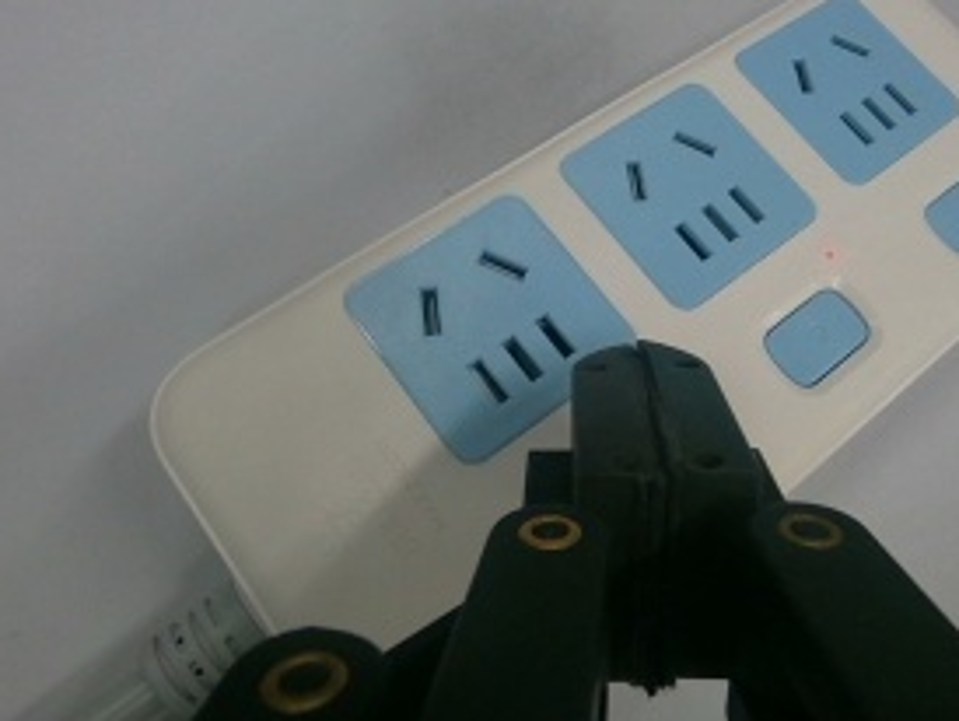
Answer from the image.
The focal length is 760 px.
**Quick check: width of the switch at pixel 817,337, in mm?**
11 mm

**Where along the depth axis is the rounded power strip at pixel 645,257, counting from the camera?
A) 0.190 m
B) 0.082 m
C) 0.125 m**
C

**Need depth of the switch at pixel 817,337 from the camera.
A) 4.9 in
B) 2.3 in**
A

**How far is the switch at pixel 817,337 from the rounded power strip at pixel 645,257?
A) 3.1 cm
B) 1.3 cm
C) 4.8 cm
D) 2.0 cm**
A

